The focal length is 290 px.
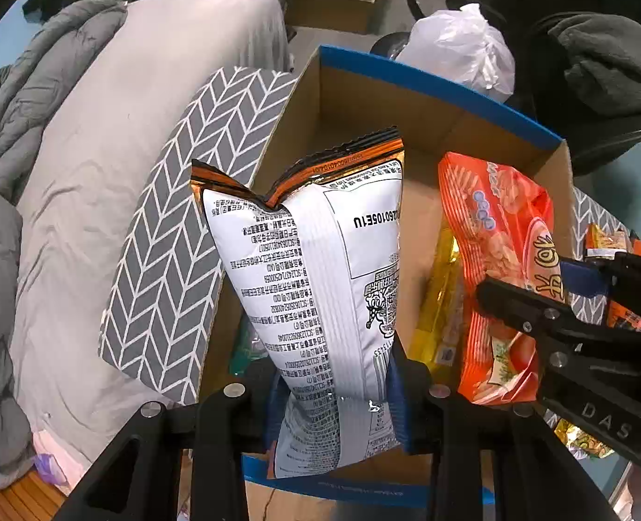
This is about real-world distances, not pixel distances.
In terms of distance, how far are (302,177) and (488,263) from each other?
0.327 ft

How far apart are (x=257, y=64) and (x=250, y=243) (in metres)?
0.913

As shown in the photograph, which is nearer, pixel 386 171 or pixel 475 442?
pixel 475 442

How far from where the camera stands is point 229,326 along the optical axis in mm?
165

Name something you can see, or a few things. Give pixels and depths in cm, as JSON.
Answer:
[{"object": "white-backed chip bag", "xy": [318, 275], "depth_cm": 7.6}]

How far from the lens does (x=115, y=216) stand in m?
0.505

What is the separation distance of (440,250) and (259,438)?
0.706 ft

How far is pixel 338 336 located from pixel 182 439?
0.056m

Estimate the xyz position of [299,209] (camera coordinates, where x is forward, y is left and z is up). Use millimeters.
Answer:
(75, 6, 14)

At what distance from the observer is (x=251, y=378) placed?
84mm

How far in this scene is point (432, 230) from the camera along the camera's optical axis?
249 mm

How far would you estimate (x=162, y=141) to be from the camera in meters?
0.531

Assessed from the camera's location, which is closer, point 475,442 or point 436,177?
point 475,442

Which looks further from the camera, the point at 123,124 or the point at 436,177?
the point at 123,124

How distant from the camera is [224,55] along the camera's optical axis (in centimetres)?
58.7

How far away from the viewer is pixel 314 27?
3.520 ft

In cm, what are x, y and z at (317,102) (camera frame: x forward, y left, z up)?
(21.9, 0.4, 13.6)

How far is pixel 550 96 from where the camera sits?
0.390 metres
